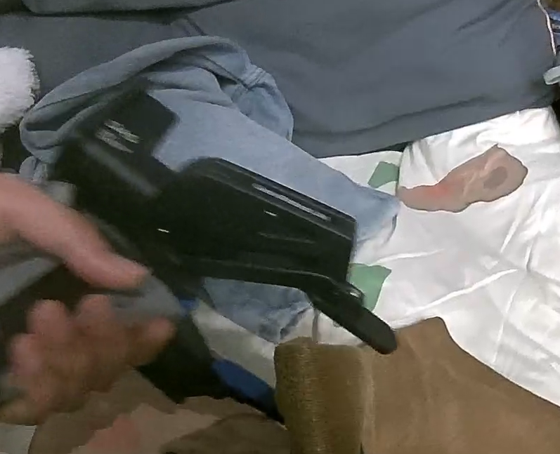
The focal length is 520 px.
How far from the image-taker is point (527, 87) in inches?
21.97

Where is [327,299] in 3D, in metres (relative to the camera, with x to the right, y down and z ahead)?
(0.022, 0.035, 0.247)

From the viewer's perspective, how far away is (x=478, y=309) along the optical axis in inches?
16.08

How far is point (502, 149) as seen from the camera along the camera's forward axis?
0.551 meters

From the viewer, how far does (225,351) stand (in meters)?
0.373

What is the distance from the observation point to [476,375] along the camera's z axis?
333 millimetres

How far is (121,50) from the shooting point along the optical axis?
21.12 inches

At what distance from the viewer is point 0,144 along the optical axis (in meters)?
0.478

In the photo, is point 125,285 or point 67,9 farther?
point 67,9

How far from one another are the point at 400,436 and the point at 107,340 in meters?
0.189

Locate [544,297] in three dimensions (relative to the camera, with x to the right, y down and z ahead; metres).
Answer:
(0.228, 0.055, 0.411)

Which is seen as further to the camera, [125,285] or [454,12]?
[454,12]

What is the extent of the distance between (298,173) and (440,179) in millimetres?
178

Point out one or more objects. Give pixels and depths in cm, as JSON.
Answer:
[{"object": "brown garment", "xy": [511, 430], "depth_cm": 29.5}]

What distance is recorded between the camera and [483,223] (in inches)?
19.54

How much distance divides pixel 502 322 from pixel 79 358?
1.092ft

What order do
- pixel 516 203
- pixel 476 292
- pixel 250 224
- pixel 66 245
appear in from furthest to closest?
pixel 516 203
pixel 476 292
pixel 250 224
pixel 66 245

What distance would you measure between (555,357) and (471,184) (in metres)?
0.225
